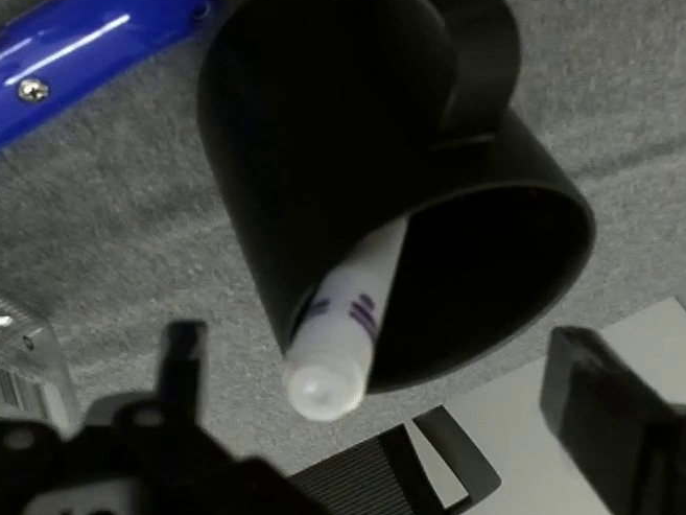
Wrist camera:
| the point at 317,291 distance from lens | 0.175 m |
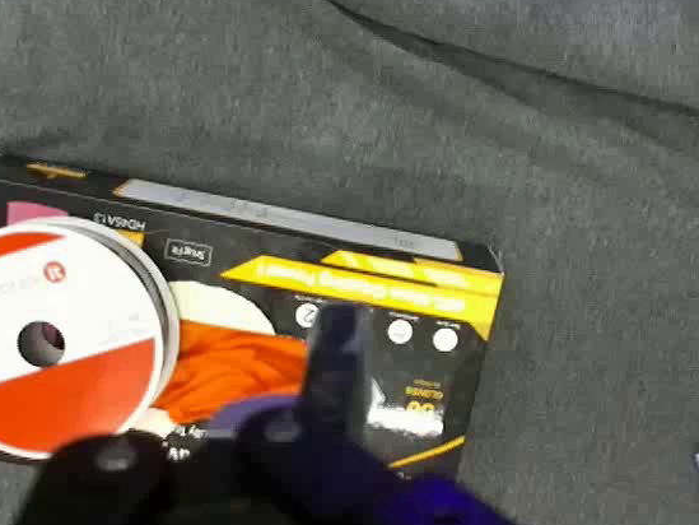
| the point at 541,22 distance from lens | 0.400 m |
